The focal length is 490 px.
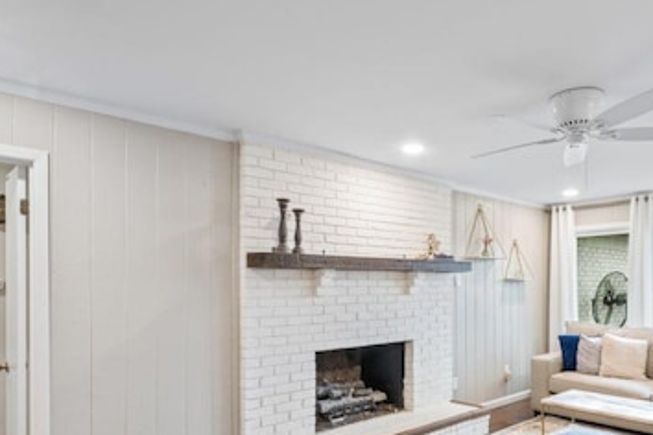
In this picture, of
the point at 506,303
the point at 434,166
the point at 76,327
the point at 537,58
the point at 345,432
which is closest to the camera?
the point at 537,58

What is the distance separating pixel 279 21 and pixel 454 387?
3.89 metres

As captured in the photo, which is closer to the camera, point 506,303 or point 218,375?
point 218,375

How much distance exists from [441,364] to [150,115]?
3.10m

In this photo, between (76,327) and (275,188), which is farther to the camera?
(275,188)

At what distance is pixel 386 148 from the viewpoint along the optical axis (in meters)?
3.80

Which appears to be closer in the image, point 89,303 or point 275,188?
point 89,303

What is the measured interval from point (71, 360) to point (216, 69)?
175 centimetres

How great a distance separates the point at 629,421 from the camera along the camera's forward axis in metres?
3.04

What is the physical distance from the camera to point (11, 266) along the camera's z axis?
3001mm

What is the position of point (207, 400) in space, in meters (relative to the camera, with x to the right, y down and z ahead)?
(-0.75, 1.21, 3.27)

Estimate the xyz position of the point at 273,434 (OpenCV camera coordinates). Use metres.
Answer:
(-0.34, 1.51, 3.37)

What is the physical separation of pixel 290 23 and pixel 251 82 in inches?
25.9

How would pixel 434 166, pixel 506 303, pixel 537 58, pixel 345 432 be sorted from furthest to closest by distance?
pixel 506 303 → pixel 434 166 → pixel 345 432 → pixel 537 58

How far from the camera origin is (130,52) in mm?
2457

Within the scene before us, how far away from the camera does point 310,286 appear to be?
3670 millimetres

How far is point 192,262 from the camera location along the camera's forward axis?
332cm

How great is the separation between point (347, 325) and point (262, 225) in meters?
1.03

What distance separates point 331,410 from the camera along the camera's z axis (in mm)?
3836

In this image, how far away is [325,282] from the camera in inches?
145

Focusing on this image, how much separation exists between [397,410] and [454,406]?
0.52 meters

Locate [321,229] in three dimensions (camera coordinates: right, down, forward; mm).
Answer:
(-4, 109, 3841)

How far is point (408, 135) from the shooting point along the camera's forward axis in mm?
3462
